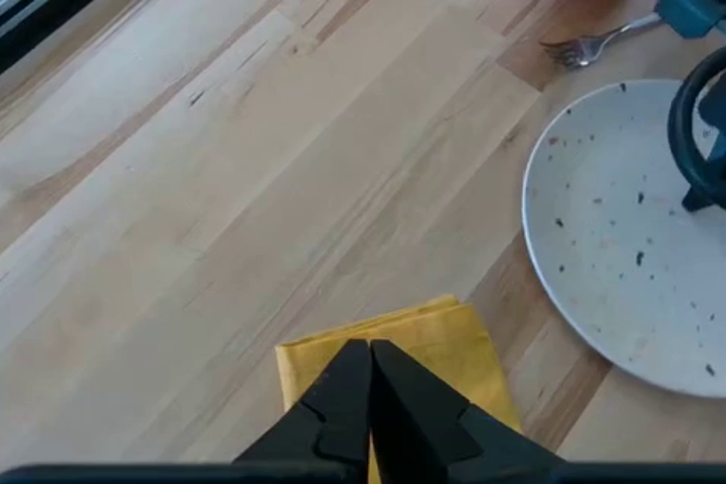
Query: In the image from the wrist camera, what shift lines the gripper up on the fork? Use inches. Format: JSON Positive means right and down.
Result: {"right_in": 6.2, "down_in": -3.5}
Query: From the fingertips, how far forward (along the gripper axis) is the fork? Use inches. Format: JSON
Result: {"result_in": 11.0}
